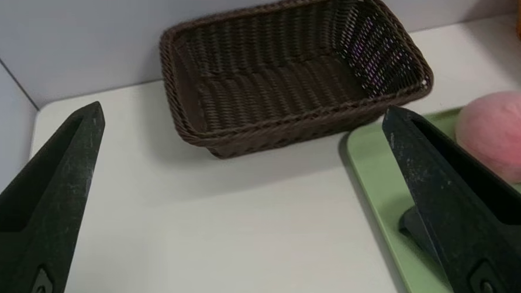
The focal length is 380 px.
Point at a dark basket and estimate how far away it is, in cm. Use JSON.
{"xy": [292, 72], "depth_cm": 56.0}
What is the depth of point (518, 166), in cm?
38.9
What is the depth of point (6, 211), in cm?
7.8
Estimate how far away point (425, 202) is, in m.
0.099
